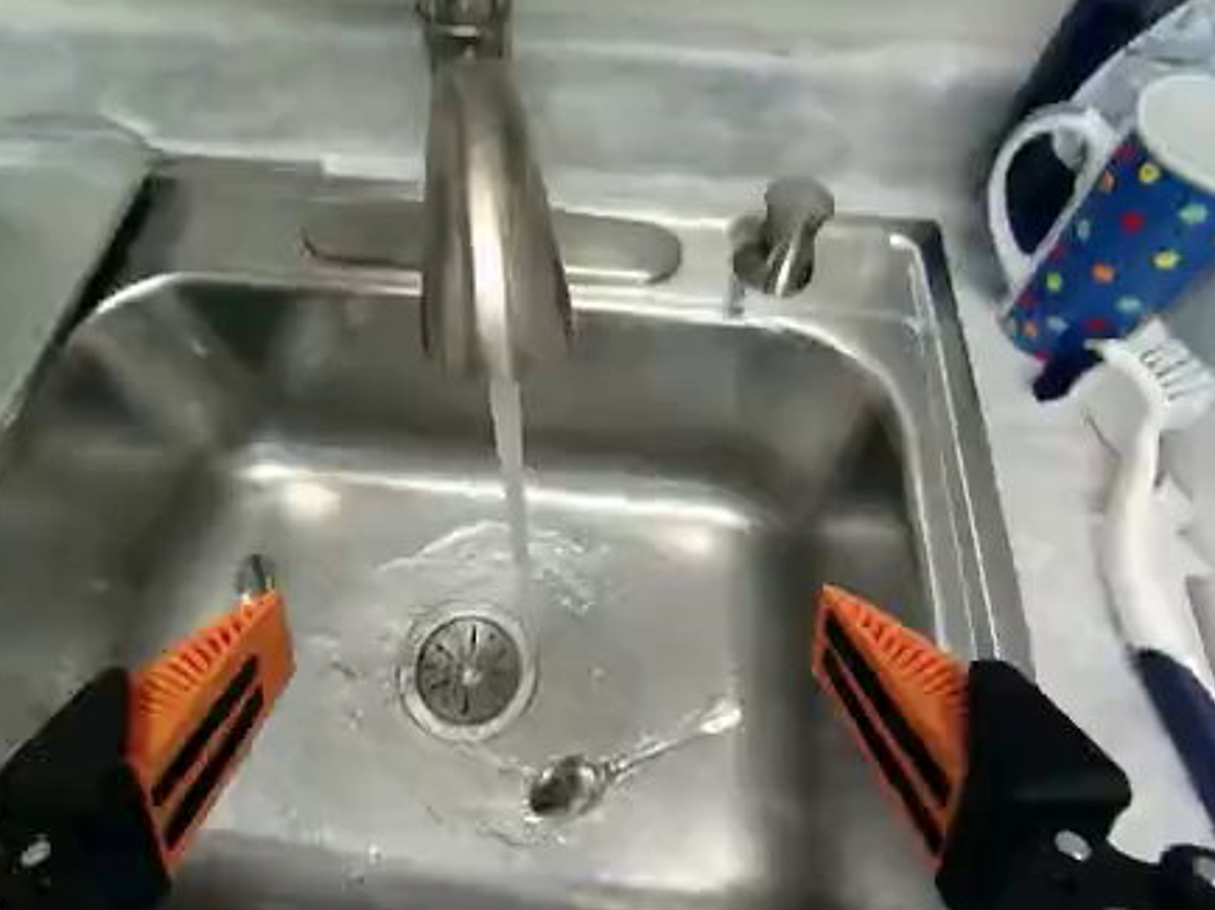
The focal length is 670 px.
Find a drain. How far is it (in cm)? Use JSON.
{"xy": [468, 684], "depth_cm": 54.6}
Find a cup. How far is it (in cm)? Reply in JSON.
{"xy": [1213, 161], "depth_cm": 29.7}
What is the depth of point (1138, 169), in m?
0.311
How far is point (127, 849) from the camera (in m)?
0.115
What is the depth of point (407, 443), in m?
0.583
